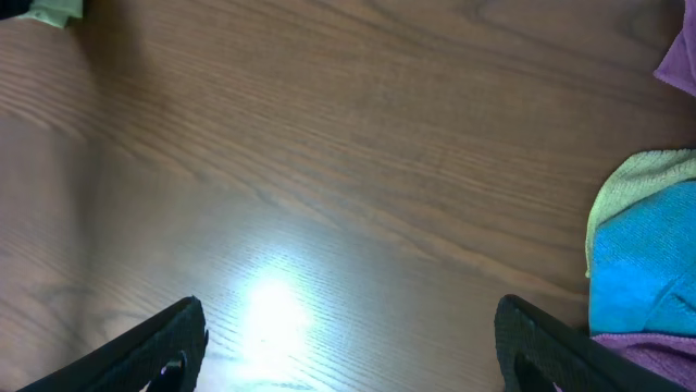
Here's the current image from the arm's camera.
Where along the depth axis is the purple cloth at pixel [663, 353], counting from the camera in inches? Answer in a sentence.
The depth is 10.9in.
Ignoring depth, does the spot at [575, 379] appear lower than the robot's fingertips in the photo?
Yes.
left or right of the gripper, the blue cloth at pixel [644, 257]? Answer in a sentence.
I'd say right.
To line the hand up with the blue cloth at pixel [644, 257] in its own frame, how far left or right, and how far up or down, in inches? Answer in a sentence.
Move 9.0in right and 3.3in down.
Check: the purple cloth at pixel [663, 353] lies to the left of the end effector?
no
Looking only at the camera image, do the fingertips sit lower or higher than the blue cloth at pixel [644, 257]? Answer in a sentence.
The fingertips are lower in the camera image.
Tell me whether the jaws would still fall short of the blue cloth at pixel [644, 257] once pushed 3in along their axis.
yes
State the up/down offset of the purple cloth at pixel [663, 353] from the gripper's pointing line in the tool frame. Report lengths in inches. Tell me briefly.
6.2in down relative to the gripper axis.
